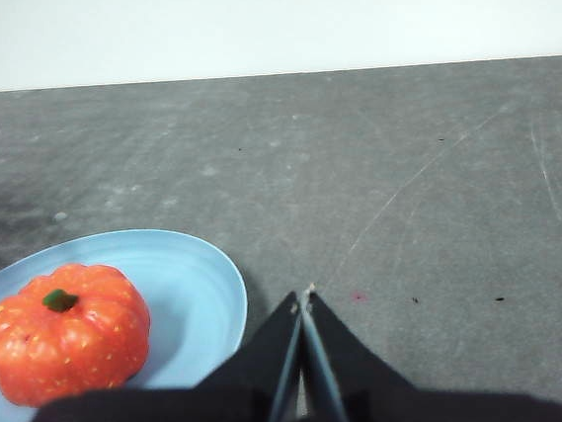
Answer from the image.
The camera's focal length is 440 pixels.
Query: The spot at pixel (345, 120) is it farther from camera than the spot at pixel (160, 371)? Yes or no?
Result: yes
Query: Of the two, the spot at pixel (496, 120) and the spot at pixel (555, 290), which one is farther back?
Result: the spot at pixel (496, 120)
Query: Judge whether the spot at pixel (100, 322) lies more than 10 cm away from the camera. Yes or no?
Result: yes
Query: what is distance of the spot at pixel (528, 235) to the camera
Result: 32.5 cm
Query: What is the distance between the camera and the spot at pixel (484, 347)?
Result: 25.1 cm
Query: How far is the spot at pixel (100, 322) to the spot at pixel (345, 120)?
Result: 40.0 cm
Query: In the actual world, the spot at pixel (496, 120) is how far from the spot at pixel (484, 347)?
Result: 33.4 cm
